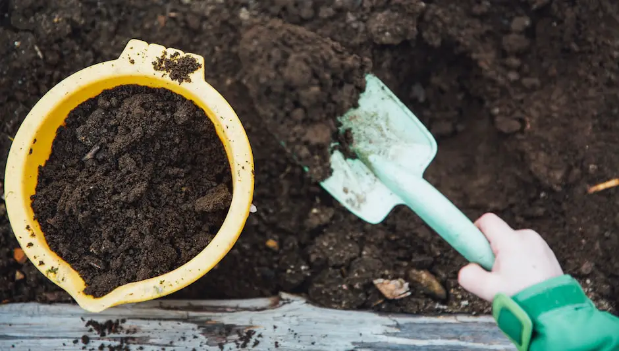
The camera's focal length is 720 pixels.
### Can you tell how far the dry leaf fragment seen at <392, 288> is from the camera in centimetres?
approximately 46.2 cm

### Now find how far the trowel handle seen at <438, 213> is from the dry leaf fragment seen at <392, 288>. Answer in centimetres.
approximately 6.7 cm

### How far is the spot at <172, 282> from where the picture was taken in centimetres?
approximately 38.0 cm

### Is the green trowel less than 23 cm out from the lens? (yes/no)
no

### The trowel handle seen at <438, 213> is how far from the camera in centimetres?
approximately 42.6 cm

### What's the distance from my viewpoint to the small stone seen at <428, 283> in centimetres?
approximately 46.4 cm

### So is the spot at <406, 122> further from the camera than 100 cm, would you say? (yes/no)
no

